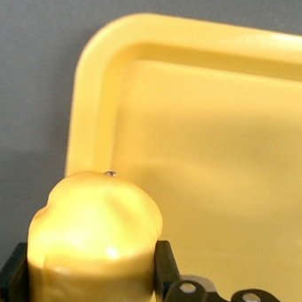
Q: Can you tell how far the point at (79, 299) is from the camera?
A. 1371 millimeters
B. 131 millimeters
C. 626 millimeters
D. 286 millimeters
A: B
Q: Report the depth value at the yellow-tan potato located at (93, 229).
A. 133 millimeters
B. 543 millimeters
C. 1095 millimeters
D. 269 millimeters
A: A
Q: How far is the yellow-tan potato located at (93, 229) from the point at (79, 299)?
A. 27 millimeters
B. 12 millimeters
A: A
